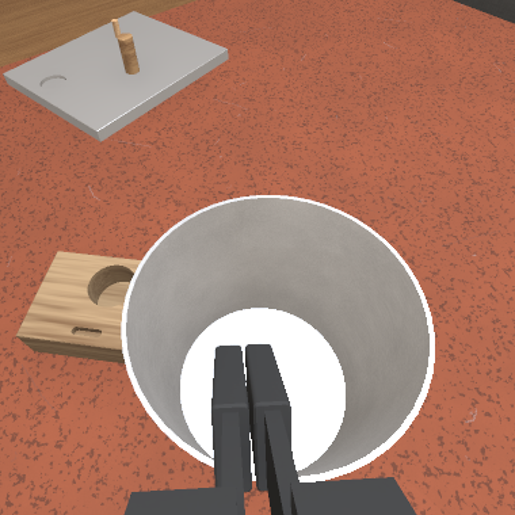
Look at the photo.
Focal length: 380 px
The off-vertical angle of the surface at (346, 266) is 5°.
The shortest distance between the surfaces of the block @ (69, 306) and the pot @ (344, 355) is 19 mm.
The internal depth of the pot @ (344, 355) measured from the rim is 99 mm.
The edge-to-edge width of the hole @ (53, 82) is 27 mm.
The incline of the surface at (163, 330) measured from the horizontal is 85°.
